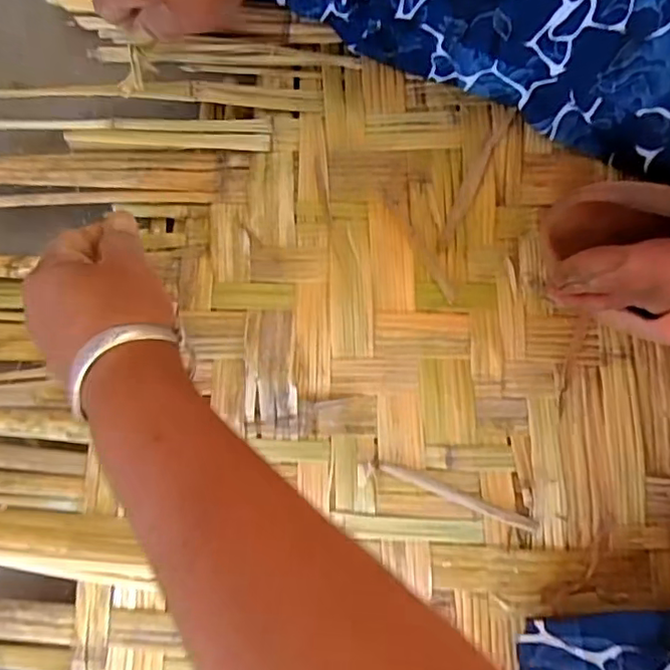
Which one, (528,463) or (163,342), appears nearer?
(163,342)

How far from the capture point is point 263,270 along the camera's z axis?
1.228 feet

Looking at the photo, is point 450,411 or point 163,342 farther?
point 450,411

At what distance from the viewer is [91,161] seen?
381 mm

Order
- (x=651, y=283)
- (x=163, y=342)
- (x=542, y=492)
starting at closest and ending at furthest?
(x=163, y=342), (x=651, y=283), (x=542, y=492)

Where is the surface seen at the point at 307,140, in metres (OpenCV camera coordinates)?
(-0.019, -0.129, 0.387)

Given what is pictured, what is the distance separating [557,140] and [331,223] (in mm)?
155

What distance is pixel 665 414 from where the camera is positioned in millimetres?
377

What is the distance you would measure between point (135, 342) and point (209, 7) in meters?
0.188

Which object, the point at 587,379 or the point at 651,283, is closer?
the point at 651,283

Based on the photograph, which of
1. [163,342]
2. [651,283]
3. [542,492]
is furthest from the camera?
[542,492]

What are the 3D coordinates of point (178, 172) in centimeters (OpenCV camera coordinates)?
(-10.3, -10.7, 38.2)

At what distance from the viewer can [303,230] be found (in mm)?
377

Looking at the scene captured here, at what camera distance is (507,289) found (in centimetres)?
37.7

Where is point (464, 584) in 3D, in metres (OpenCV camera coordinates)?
(0.071, 0.136, 0.347)

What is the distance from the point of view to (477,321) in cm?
37.2

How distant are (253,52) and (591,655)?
0.406 m

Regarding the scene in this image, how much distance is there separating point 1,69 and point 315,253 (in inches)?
10.89

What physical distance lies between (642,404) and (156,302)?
29.2 cm

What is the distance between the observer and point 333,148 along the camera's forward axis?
0.385m

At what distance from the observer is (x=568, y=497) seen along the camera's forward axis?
36.2cm

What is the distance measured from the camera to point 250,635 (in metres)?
0.172

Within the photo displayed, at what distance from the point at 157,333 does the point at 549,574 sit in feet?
0.835
